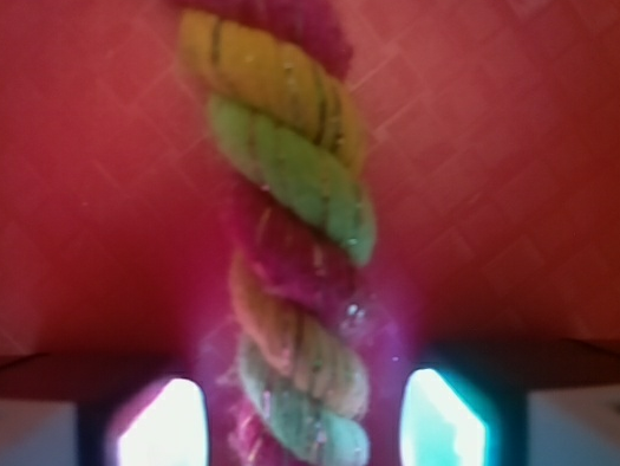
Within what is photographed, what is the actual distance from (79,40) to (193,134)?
0.83 inches

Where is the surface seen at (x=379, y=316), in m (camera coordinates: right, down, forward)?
(0.011, 0.013, 0.062)

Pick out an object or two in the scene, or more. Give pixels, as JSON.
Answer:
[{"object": "multicolored rope", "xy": [289, 243]}]

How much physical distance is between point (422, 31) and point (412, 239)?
1.17 inches

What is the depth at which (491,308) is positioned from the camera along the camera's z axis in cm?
6.3

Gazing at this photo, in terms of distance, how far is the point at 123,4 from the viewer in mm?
52

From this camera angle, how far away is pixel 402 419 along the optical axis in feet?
0.213

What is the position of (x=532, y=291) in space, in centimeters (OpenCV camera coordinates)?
(3.6, 0.9, 6.3)

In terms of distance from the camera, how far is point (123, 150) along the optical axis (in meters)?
0.055

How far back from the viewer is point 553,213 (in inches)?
2.38

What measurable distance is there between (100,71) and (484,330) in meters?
0.071

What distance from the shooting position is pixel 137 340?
0.198 feet

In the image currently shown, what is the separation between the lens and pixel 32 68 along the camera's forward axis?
0.052 m

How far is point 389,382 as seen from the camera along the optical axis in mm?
64
